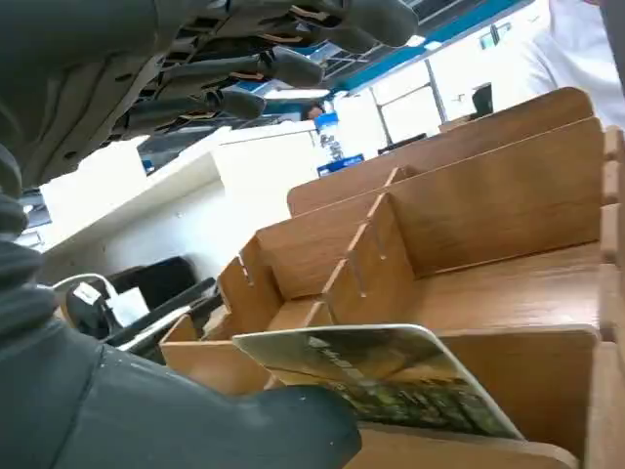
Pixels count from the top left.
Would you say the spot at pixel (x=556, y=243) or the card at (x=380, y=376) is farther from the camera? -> the spot at pixel (x=556, y=243)
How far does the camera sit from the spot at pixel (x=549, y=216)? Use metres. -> 0.179 m
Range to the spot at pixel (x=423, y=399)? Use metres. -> 0.084 m
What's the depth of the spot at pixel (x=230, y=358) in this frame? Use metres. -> 0.184 m
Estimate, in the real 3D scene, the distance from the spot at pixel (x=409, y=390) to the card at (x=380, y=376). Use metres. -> 0.006 m
